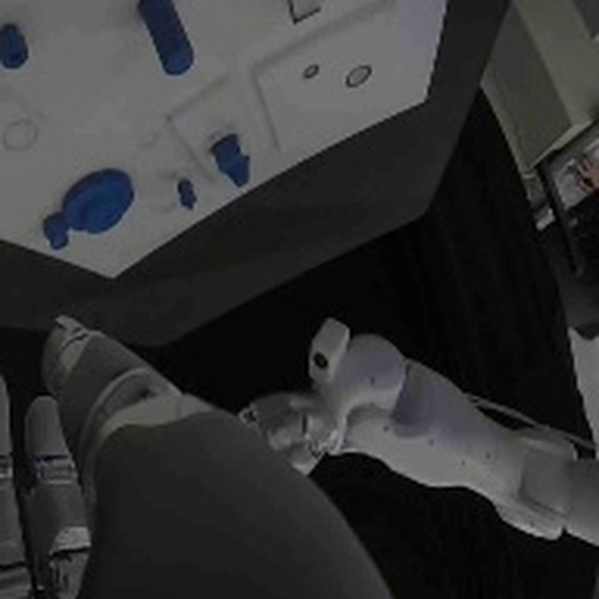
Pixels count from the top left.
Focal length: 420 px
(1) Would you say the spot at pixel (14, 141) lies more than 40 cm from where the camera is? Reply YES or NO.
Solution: NO
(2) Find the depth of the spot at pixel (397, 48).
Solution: 35.4 cm
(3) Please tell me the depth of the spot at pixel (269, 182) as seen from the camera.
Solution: 47.3 cm
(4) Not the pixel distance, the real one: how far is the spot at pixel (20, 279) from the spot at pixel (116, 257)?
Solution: 10.8 cm
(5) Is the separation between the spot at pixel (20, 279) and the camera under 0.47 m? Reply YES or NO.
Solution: YES
